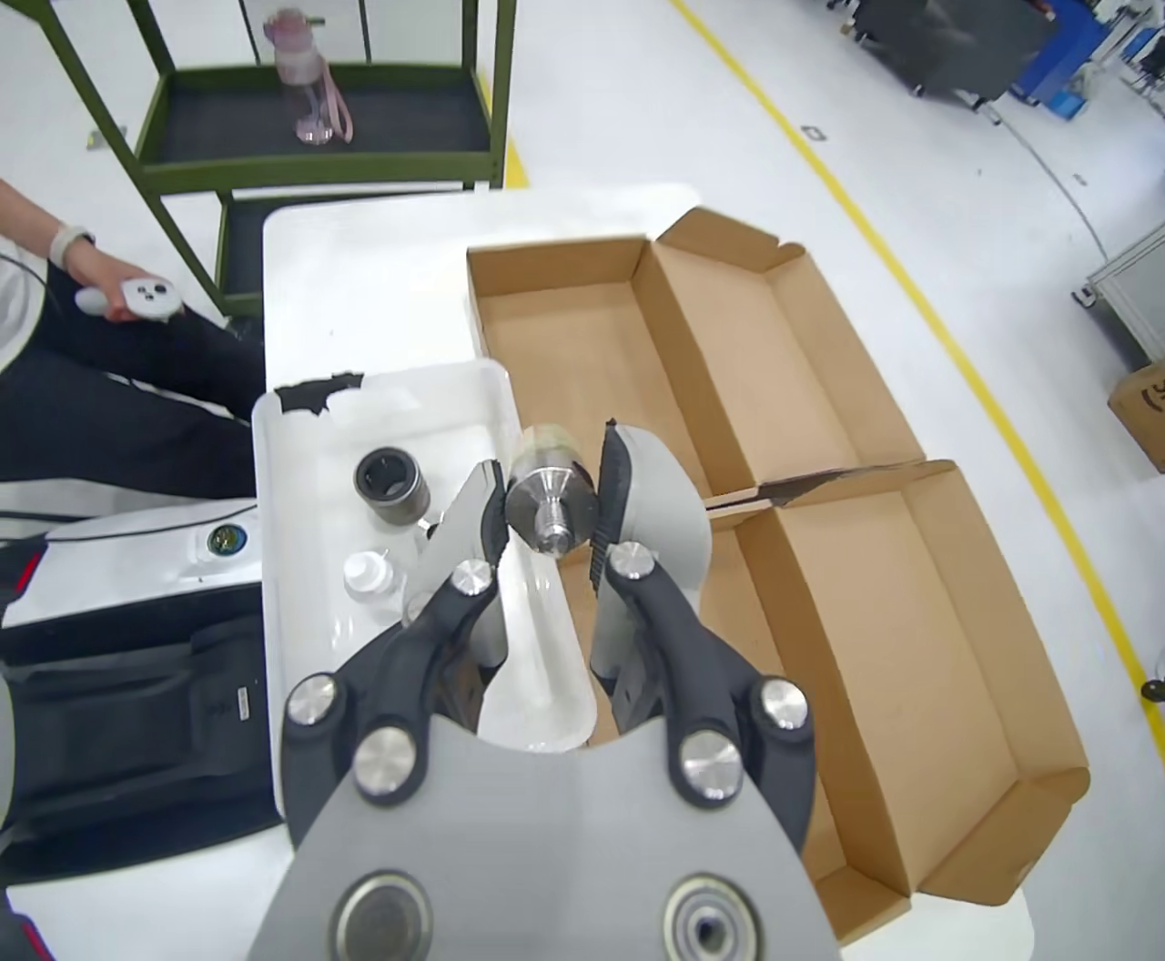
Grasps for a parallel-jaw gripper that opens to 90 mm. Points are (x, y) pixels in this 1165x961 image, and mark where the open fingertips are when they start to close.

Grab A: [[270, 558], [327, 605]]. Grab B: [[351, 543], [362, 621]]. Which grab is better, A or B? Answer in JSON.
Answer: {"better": "B", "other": "misses"}

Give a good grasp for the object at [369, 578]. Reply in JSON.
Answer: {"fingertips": [[341, 556], [400, 602]]}

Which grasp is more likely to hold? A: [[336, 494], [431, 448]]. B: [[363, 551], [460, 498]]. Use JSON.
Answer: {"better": "A", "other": "slips"}

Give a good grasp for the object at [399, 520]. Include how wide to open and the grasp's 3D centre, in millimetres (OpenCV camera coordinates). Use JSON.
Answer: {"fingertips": [[357, 511], [430, 463]], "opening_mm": 72, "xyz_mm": [-151, 22, 377]}

